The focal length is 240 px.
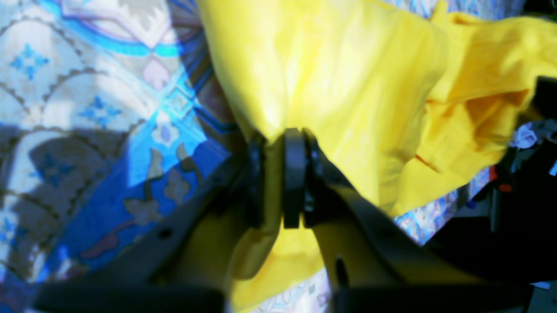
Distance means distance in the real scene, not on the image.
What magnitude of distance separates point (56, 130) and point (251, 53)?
8.2 centimetres

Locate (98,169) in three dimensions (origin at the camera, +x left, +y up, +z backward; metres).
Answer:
(0.078, -0.005, -0.098)

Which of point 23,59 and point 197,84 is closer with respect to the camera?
point 23,59

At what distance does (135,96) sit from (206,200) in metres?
0.063

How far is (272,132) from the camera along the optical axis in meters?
0.107

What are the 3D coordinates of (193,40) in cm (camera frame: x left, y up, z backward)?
(4.4, 5.8, -11.5)

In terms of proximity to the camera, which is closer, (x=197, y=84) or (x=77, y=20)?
(x=77, y=20)

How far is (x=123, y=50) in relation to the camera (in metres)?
0.099

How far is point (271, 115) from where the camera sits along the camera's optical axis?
10.7cm

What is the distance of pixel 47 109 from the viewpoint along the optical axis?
0.087 m

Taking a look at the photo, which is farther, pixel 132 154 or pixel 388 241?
pixel 132 154

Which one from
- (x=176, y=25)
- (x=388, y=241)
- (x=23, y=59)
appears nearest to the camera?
(x=388, y=241)

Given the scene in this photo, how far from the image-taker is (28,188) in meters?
0.086

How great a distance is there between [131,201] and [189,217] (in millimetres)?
56

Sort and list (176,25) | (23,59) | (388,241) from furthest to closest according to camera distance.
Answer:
(176,25)
(23,59)
(388,241)

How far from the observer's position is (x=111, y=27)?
0.313ft

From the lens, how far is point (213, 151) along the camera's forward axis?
0.419 feet

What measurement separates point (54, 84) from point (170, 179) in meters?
0.056

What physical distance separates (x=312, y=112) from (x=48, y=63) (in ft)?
0.370

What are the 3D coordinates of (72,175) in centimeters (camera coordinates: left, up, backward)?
(8.4, -0.7, -9.3)

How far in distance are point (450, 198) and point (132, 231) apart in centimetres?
41.5

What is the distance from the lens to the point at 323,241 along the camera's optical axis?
3.73 inches

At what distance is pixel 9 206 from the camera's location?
83mm
